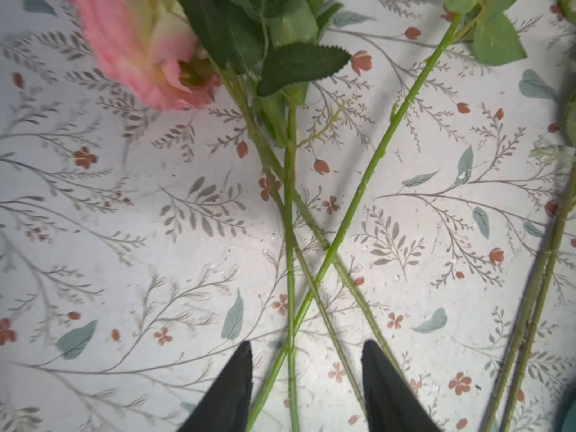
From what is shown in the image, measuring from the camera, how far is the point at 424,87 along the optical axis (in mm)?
167

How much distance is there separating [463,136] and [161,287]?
240 mm

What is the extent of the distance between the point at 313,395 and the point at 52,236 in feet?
0.696

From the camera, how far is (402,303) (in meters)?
0.172

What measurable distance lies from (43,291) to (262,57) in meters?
0.210

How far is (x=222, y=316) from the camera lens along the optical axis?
178mm

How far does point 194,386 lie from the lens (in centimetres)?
18.0

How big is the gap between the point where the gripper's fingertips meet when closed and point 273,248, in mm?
88

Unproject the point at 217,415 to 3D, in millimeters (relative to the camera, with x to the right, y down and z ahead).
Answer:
(-18, 48, 63)

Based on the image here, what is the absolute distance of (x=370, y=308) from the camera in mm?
173

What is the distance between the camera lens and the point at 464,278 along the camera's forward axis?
170 millimetres

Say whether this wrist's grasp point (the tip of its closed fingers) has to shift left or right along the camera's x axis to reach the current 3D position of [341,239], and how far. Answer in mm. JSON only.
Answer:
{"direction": "right", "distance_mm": 29}

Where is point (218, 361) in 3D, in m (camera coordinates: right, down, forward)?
(-0.049, 0.098, 0.179)

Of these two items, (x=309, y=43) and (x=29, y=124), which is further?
(x=29, y=124)

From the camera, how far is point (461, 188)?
0.551 feet

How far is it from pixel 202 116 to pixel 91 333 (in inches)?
6.41

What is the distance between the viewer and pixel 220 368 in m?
0.179

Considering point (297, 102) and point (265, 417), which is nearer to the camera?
point (297, 102)

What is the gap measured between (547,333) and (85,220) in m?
0.347

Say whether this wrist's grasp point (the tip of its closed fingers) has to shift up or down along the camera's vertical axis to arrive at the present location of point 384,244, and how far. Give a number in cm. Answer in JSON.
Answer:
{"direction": "up", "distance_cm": 3.2}

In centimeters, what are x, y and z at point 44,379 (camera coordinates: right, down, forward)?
(-17.1, 10.8, 18.4)

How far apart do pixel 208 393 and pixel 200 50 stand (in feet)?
0.521

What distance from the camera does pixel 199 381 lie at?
18.0 centimetres

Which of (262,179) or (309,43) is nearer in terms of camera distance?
(309,43)

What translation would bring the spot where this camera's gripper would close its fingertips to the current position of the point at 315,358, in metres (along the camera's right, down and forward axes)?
(0.014, 0.046, 0.082)
